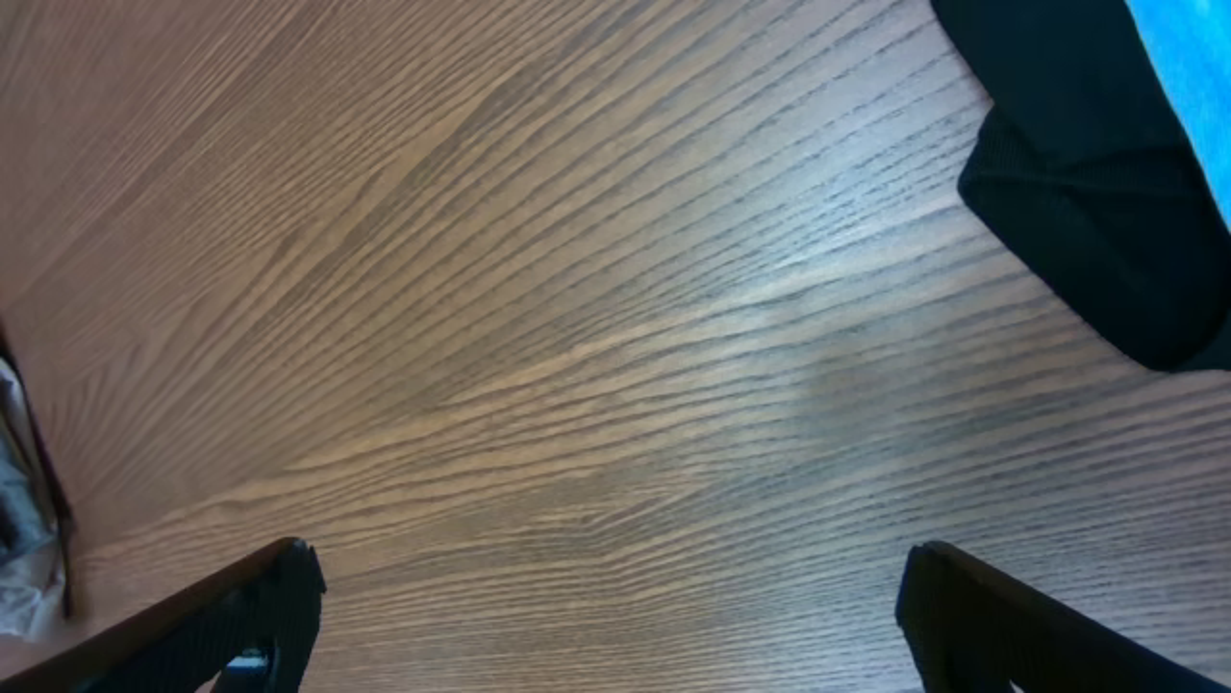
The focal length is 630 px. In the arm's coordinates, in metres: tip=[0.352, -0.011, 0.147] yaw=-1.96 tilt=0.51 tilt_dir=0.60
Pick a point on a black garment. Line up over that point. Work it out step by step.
Black garment: at (1083, 183)
Where the gripper would land: (787, 379)
Gap right in the picture ≈ 0.083 m
Gap up in the picture ≈ 0.067 m
Picture right, in the arm's axes = (cos(yaw), sin(yaw)) = (cos(-1.96), sin(-1.96)) = (-0.379, -0.925)
Picture up, in the arm's axes = (-sin(yaw), cos(yaw)) = (0.925, -0.379)
Move = gap right × picture right + gap up × picture up = 0.083 × (-0.379, -0.925) + 0.067 × (0.925, -0.379) = (0.031, -0.102) m
Goal = tip + move = (0.352, -0.011) + (0.031, -0.102) = (0.383, -0.113) m
Distance to move = √(0.031² + (-0.102)²) = 0.107 m
Lined up before the move (within 0.02 m)? 0.107 ≥ 0.02, so no
